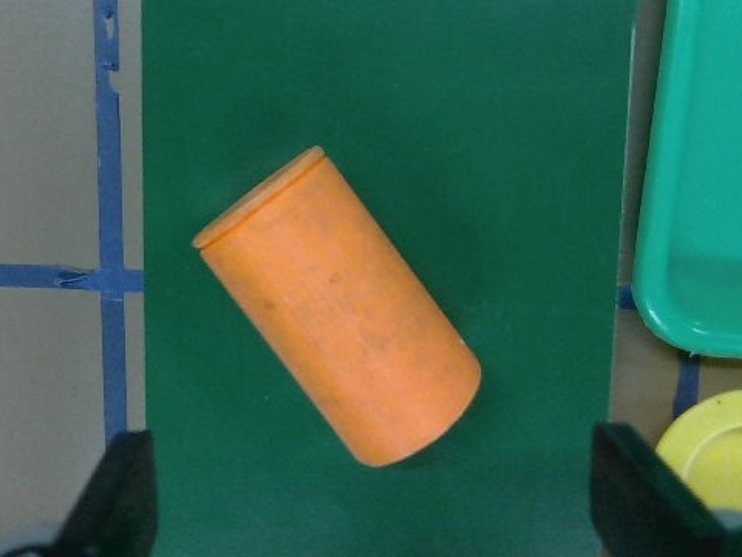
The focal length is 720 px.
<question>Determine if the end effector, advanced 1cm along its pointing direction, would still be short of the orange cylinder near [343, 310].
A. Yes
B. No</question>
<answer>A.</answer>
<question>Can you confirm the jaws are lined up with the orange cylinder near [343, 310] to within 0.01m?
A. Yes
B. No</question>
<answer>B.</answer>
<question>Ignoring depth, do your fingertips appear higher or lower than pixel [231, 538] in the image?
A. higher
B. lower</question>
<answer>A.</answer>
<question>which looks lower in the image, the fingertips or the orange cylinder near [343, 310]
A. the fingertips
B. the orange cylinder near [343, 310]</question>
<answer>A.</answer>
